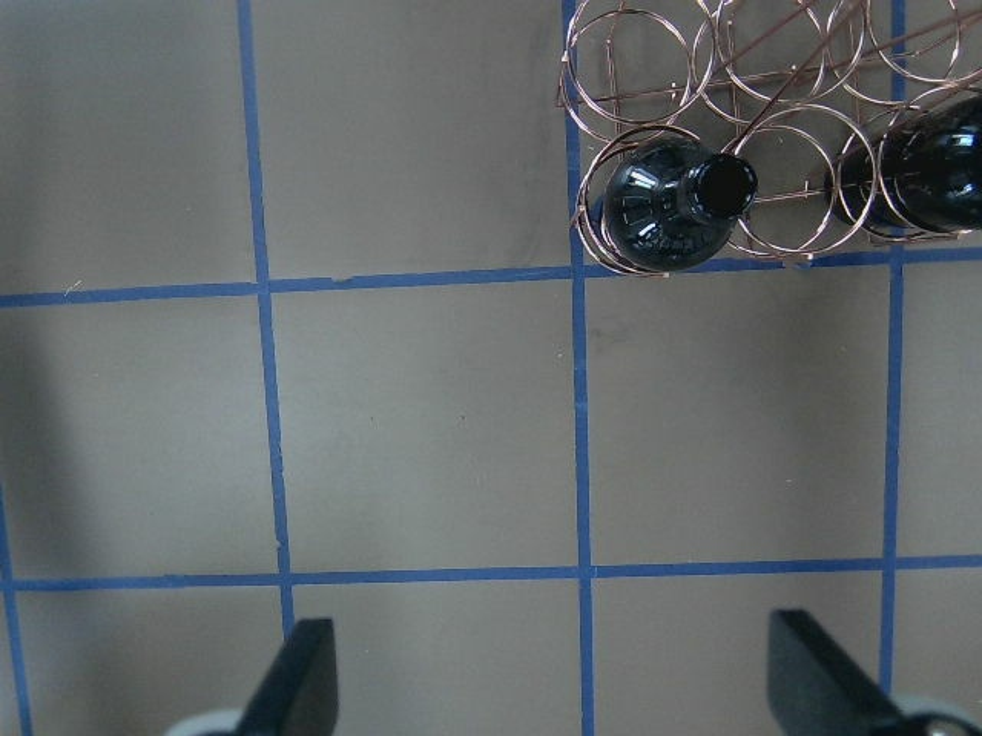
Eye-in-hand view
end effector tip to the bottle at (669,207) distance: 25cm.
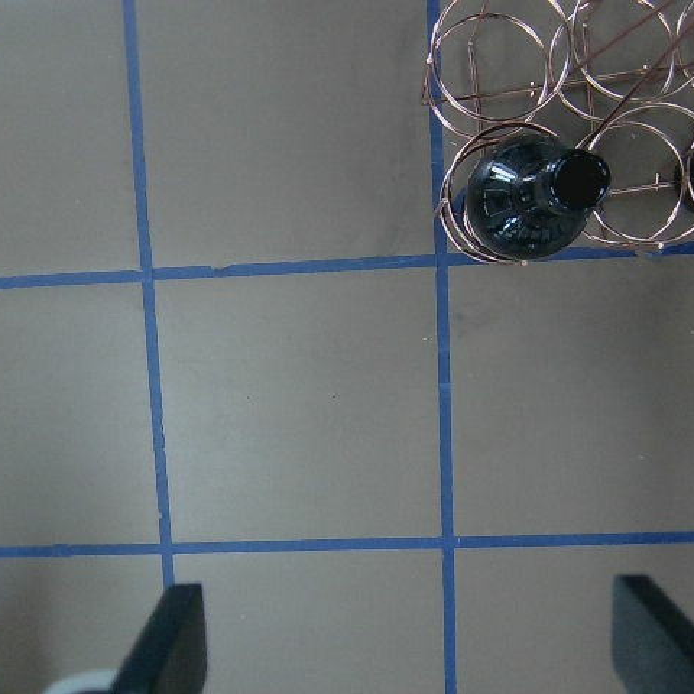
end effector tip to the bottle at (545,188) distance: 20cm.
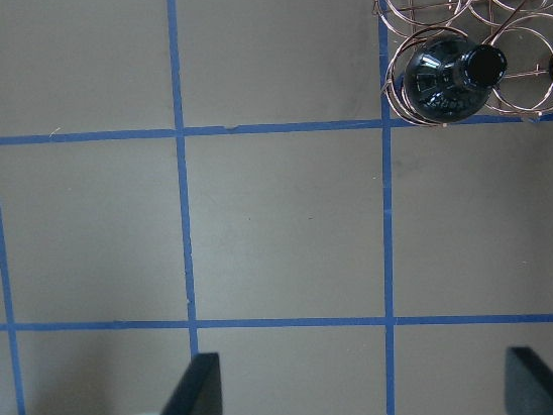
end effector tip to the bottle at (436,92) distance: 26cm.
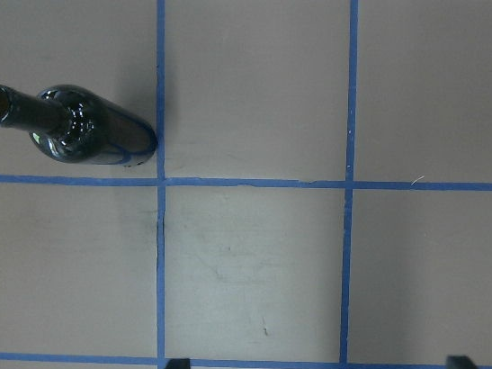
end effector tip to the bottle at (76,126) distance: 31cm.
